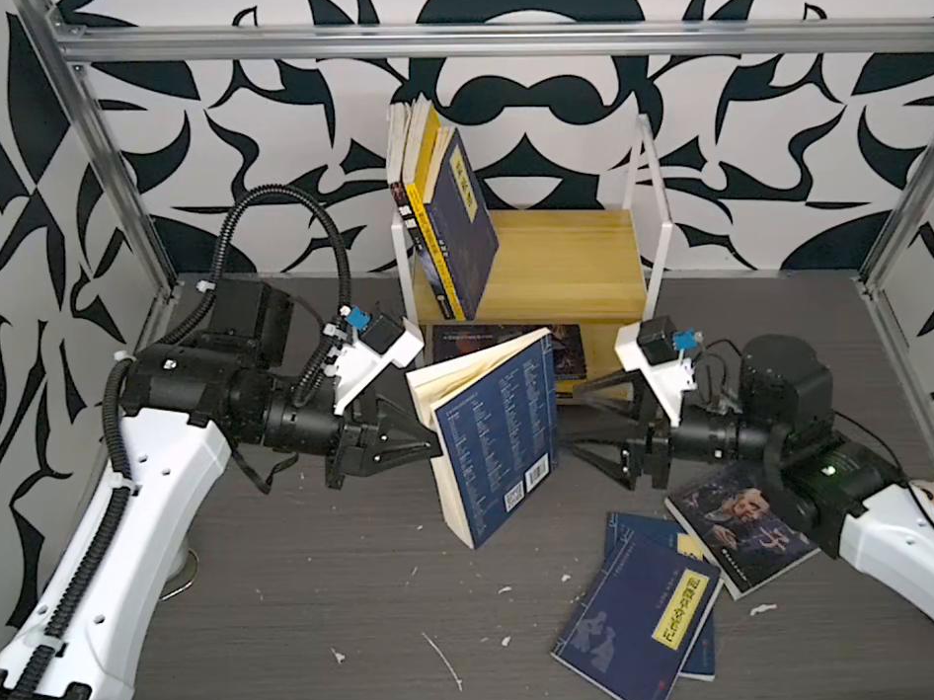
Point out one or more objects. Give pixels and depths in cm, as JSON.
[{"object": "black book standing on shelf", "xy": [403, 200], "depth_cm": 76.4}]
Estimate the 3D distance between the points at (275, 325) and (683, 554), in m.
0.58
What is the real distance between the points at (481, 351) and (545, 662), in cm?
41.2
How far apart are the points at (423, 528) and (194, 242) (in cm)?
64.0
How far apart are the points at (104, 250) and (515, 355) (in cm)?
77.6
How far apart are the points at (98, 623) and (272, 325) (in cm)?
26.5
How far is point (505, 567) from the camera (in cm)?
92.4
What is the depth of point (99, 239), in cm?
109.9
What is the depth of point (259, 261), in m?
1.27
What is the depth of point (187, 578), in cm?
89.8
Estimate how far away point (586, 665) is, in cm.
83.3
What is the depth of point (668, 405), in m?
0.64
